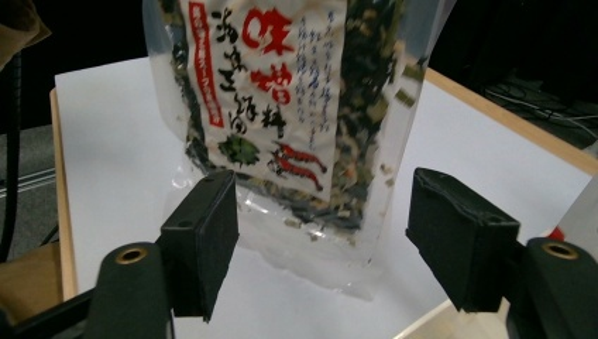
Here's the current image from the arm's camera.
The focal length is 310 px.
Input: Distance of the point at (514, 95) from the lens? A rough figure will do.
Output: It's 69 inches away.
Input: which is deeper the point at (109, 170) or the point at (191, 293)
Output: The point at (109, 170) sits farther back.
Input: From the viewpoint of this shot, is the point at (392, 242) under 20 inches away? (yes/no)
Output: Yes.
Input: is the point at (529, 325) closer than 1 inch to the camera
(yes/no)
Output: No.
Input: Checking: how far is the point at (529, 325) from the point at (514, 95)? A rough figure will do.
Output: About 84 inches apart.
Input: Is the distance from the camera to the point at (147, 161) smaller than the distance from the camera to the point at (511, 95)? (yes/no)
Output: Yes.
